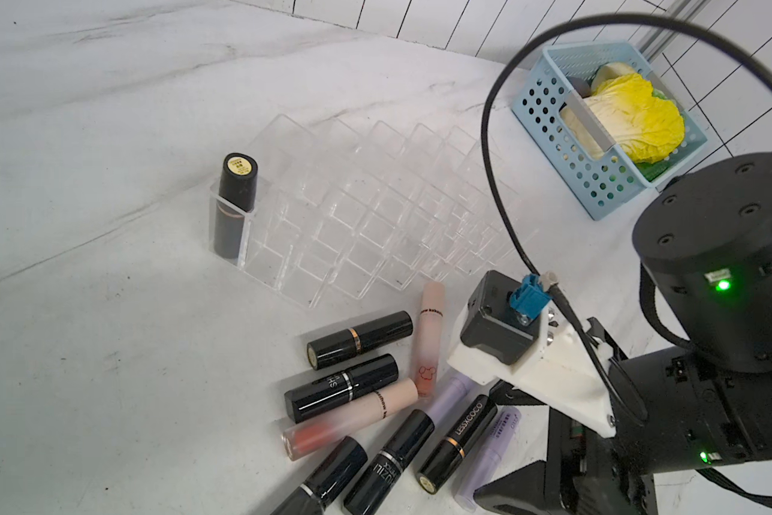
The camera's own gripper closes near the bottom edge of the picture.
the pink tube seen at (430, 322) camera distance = 0.322 m
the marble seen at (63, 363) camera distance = 0.217 m
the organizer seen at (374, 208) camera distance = 0.365 m
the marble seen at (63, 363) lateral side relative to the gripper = left
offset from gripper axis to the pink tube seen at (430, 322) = 0.002 m right / 0.085 m down
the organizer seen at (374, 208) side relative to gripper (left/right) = left
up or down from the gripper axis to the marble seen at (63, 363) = down
